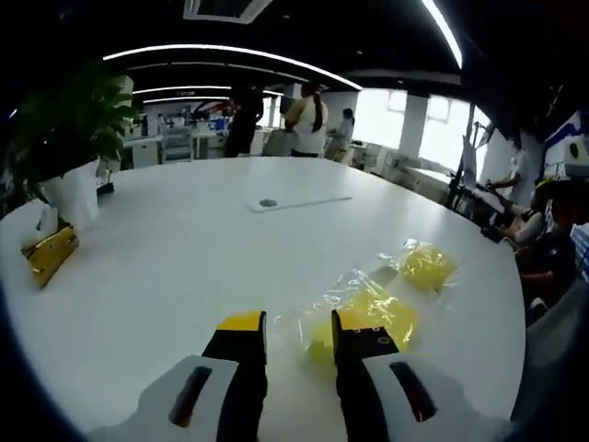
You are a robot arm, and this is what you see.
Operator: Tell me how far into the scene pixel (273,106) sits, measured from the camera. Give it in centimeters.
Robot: 583.6 cm
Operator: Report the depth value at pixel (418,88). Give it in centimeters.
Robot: 332.9 cm
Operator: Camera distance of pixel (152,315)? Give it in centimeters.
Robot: 14.2 cm
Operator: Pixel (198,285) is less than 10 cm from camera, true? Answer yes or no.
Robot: no
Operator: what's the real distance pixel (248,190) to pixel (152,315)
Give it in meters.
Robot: 0.399 m
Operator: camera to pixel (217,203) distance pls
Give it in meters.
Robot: 0.397 m
